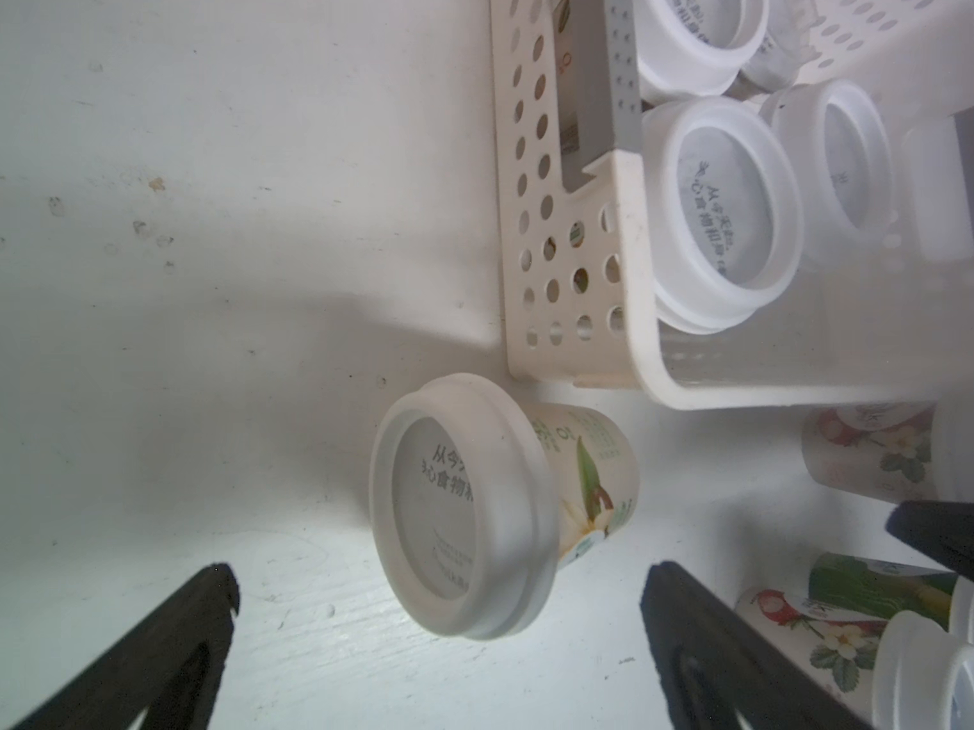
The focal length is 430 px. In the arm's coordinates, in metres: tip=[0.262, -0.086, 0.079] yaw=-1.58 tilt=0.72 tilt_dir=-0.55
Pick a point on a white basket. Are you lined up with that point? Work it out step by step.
White basket: pixel (900, 325)
Spot straight below the gripper: (385, 531)
Offset right in the image ≈ 0.330 m
Offset up in the image ≈ 0.080 m
Image right, in the arm's axes = (cos(yaw), sin(yaw)) = (cos(-1.58), sin(-1.58)) = (-0.009, -1.000)
Image up, in the arm's axes = (-sin(yaw), cos(yaw)) = (1.000, -0.009)
Move = offset right · image right + offset up · image up = 0.330 · (-0.009, -1.000) + 0.080 · (1.000, -0.009) = (0.077, -0.331) m
New position = tip + move = (0.262, -0.086) + (0.077, -0.331) = (0.339, -0.417) m
Length of the move = √(0.077² + (-0.331)²) = 0.340 m
Lined up (within 0.02 m)? 0.340 ≥ 0.02, so no
